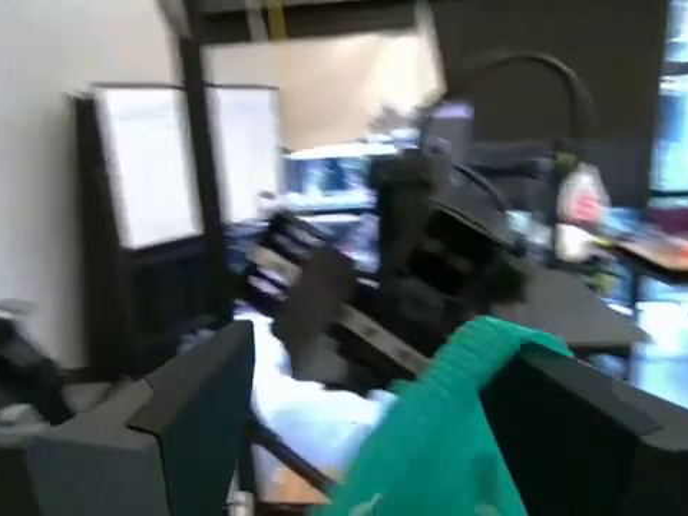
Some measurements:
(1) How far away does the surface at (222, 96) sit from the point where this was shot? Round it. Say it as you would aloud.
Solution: nine feet
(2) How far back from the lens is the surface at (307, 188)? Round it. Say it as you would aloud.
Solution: eleven feet
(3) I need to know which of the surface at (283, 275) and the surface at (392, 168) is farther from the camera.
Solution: the surface at (392, 168)
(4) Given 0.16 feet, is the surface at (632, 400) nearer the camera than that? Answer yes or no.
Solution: no
